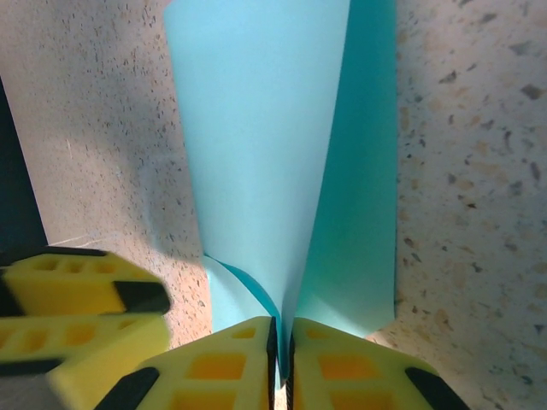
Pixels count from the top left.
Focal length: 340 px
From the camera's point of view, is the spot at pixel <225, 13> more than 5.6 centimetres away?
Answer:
Yes
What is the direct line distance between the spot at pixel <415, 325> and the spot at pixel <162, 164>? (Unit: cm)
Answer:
13.4 centimetres
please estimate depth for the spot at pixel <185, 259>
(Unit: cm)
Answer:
17.4 centimetres
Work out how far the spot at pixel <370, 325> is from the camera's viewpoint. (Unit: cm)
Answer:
9.3 centimetres
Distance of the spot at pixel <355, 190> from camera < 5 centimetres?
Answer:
No
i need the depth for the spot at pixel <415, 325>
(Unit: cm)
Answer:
8.3 centimetres
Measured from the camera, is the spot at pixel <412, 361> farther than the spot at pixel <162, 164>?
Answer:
No
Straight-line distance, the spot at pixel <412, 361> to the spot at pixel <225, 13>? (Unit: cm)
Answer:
10.9 centimetres
